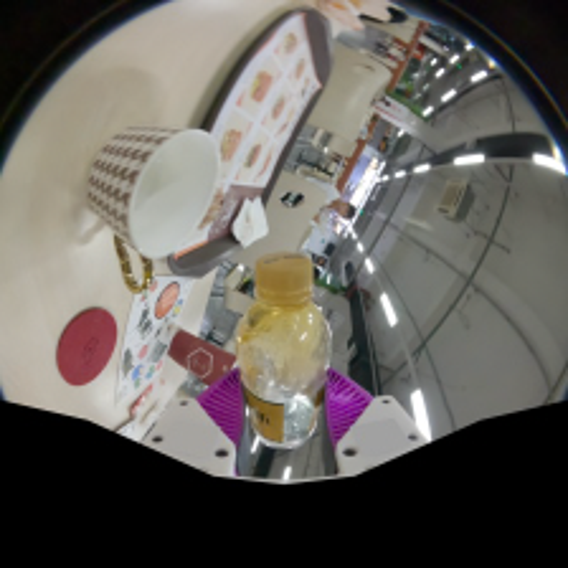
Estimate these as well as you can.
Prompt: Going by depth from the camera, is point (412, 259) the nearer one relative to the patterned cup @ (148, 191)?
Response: no

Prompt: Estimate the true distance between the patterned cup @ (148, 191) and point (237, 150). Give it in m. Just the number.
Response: 0.189

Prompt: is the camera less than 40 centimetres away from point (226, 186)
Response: yes

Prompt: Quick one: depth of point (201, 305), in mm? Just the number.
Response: 440

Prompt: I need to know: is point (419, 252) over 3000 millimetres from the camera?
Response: yes

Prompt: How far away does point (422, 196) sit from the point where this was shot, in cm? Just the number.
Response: 507.0

